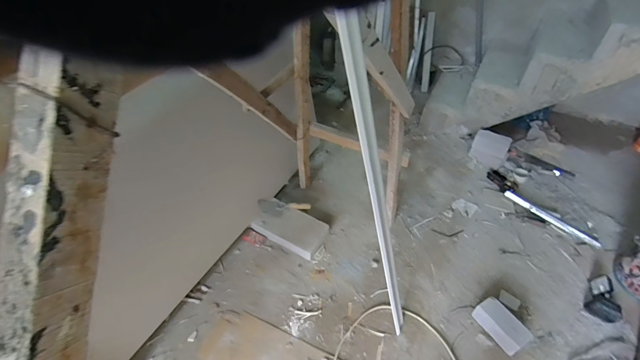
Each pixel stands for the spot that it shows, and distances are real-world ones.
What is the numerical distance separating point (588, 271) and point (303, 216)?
1480 millimetres

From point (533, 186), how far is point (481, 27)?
125.6cm

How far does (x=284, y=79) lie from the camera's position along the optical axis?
1363 mm

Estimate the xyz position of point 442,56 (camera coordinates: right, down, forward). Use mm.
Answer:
(1000, -1009, 2618)

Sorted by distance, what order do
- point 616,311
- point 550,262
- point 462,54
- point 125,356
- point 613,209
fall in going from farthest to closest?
point 462,54 → point 613,209 → point 550,262 → point 616,311 → point 125,356

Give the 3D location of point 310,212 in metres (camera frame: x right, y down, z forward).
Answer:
(-0.053, 0.187, 1.859)

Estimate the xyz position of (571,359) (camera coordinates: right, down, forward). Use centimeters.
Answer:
(104.5, 74.3, 133.3)

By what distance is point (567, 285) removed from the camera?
1.569m

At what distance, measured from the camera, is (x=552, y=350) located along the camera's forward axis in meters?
1.359

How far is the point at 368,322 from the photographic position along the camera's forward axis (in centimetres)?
143.1

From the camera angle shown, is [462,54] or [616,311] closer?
[616,311]

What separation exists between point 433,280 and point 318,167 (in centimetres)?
96.2

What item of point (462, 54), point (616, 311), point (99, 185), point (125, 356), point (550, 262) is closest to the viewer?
point (99, 185)

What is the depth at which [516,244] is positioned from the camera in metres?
1.720

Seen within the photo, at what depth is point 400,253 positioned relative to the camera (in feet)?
5.525

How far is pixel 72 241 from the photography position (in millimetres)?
273

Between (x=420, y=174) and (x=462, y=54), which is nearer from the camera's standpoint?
(x=420, y=174)

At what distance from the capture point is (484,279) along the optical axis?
158.6 cm

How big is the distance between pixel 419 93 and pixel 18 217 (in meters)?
2.803

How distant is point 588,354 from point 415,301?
0.730 meters

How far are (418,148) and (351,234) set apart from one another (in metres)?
0.856

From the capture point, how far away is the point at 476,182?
2.029 metres

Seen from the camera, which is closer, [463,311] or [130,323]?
[130,323]
